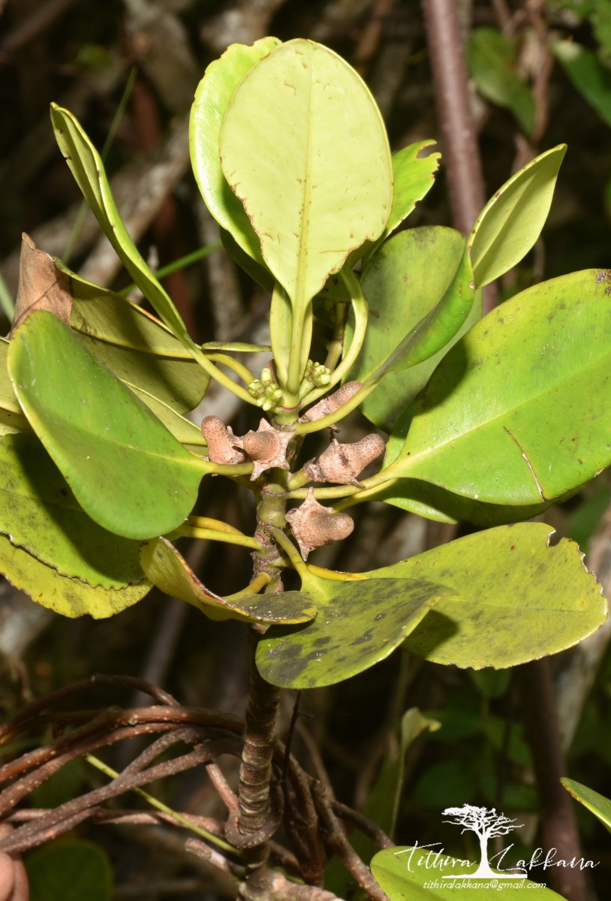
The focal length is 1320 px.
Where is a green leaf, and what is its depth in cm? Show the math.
Location: (306, 163)
Opposite edges: (293, 41), (304, 309)
Size in the image = sqrt((304 - 293)**2 + (309 - 41)**2) = 268 px
Real size ~ 6.4 cm
Depth = focal length * real size / size in the image = 1320 * 6.4 / 268 = 31.5 cm
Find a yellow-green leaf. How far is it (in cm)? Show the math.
Location: (503, 598)
Opposite edges: (369, 577), (600, 589)
Size in the image = sqrt((600 - 369)**2 + (589 - 577)**2) = 231 px
Real size ~ 5.7 cm
Depth = focal length * real size / size in the image = 1320 * 5.7 / 231 = 32.6 cm
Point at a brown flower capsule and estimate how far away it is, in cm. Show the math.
Location: (345, 460)
Opposite edges: (309, 477), (384, 443)
Size in the image = sqrt((384 - 309)**2 + (477 - 443)**2) = 82 px
Real size ~ 2.1 cm
Depth = focal length * real size / size in the image = 1320 * 2.1 / 82 = 33.8 cm
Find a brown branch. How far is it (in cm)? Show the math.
Location: (257, 751)
Opposite edges: (251, 833), (259, 635)
Size in the image = sqrt((259 - 251)**2 + (833 - 635)**2) = 198 px
Real size ~ 5.3 cm
Depth = focal length * real size / size in the image = 1320 * 5.3 / 198 = 35.3 cm
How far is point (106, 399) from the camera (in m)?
0.308
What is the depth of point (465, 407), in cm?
35.7
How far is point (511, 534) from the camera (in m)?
0.338
